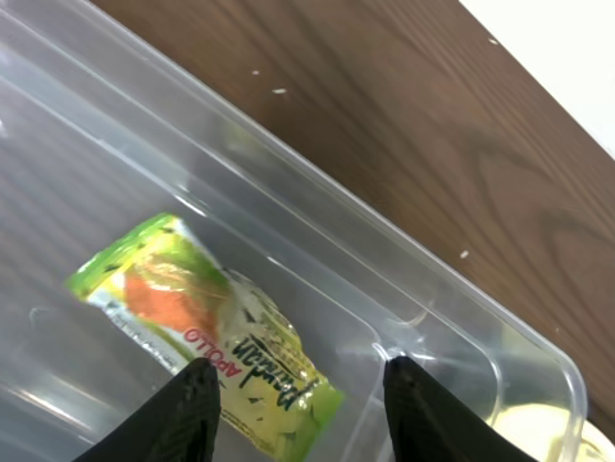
Out of pixel (200, 348) and pixel (531, 202), which is closer in?
Pixel (200, 348).

Measure how far pixel (28, 45) and pixel (531, 202) are from each other.
33.5 cm.

How much distance separates the camera from pixel (9, 207)?
19.0 cm.

How far is pixel (428, 191) from where the picture was taken?
28.1 cm.

How far away from the viewer does pixel (417, 440) sit?
7.5 cm.

Depth reading at pixel (28, 45)?
20.6 cm.

What depth does the camera see pixel (96, 57) at?
21.8 cm.

